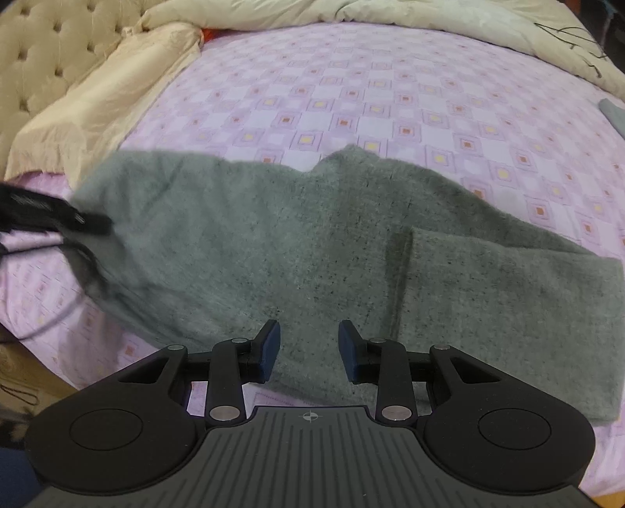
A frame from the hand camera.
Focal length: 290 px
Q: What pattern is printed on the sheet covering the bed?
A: The sheet has a repeating pattern of small squares set inside larger squares.
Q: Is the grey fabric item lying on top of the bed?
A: Yes, the grey fabric item is lying on the bed.
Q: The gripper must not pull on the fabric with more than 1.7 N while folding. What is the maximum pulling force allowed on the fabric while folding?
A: 1.7 N
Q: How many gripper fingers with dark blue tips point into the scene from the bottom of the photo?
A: Two gripper fingers with dark blue tips are visible.
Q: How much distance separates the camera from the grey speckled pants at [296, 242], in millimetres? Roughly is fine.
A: 249 millimetres.
